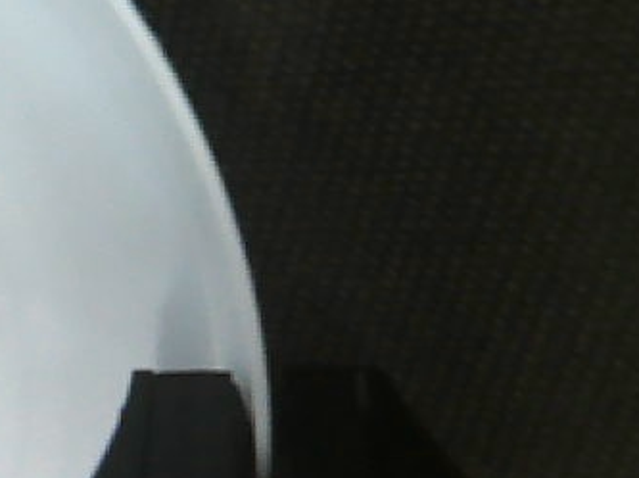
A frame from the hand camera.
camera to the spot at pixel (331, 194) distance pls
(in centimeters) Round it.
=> 11 centimeters from the camera.
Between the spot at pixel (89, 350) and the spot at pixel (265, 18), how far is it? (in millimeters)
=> ~46 millimeters
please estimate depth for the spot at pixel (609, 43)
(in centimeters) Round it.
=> 10 centimeters.
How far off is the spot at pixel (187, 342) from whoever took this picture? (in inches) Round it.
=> Roughly 4 inches.
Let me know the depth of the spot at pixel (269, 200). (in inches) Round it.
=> Around 5 inches.
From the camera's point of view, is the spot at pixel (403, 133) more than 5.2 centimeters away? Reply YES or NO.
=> YES
